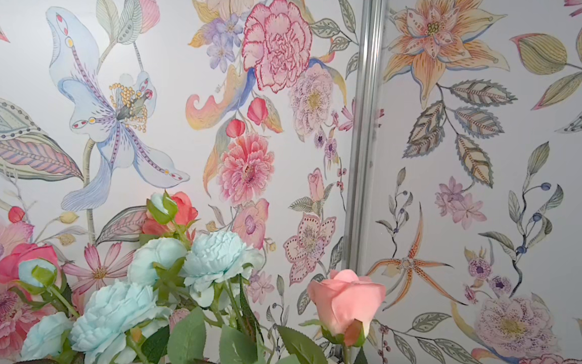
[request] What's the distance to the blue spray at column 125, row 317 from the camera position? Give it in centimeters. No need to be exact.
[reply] 23
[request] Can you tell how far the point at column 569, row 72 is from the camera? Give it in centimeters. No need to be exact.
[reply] 60
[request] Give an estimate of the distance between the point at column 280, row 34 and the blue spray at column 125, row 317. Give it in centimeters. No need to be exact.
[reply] 54
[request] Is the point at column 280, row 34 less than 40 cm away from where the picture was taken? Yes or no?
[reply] no
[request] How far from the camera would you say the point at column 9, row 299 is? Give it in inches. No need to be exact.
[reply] 15
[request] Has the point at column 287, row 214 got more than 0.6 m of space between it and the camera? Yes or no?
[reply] yes
